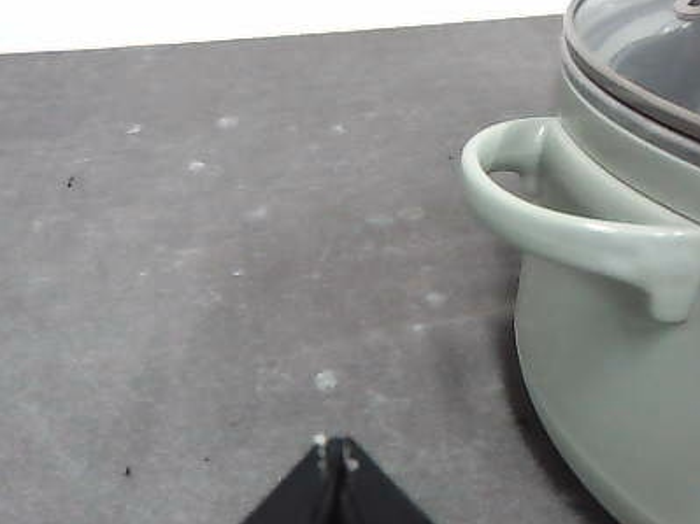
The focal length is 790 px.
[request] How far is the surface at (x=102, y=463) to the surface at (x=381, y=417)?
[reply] About 0.106 m.
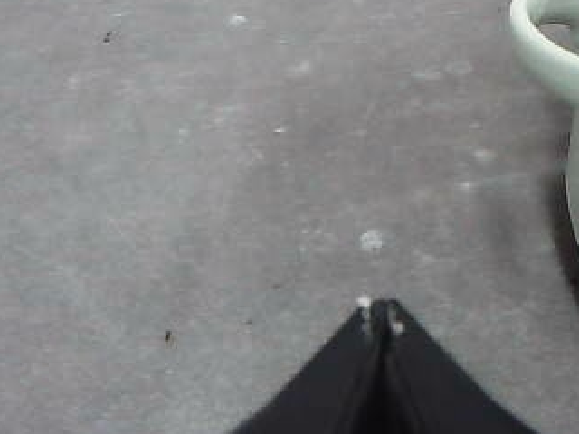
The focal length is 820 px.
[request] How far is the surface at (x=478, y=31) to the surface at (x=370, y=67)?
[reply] About 0.074 m.
